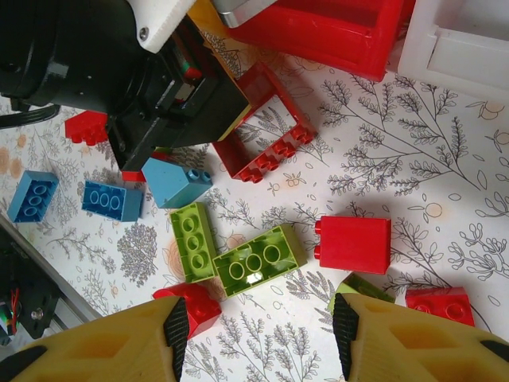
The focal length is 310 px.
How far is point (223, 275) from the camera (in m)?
0.236
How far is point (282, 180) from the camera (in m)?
0.240
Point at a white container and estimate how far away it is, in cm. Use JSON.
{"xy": [456, 43], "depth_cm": 15.2}
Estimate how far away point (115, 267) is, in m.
0.323
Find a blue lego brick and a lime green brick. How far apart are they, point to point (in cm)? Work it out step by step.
Blue lego brick: at (36, 189), depth ≈ 36.8 cm
Lime green brick: at (189, 222), depth ≈ 27.1 cm
Gap across the image ≈ 20.8 cm
Depth gap = 36.8 − 27.1 = 9.7 cm
Straight-line distance = √(gap across the image² + depth gap²) = √(20.8² + 9.7²) = 23.0 cm
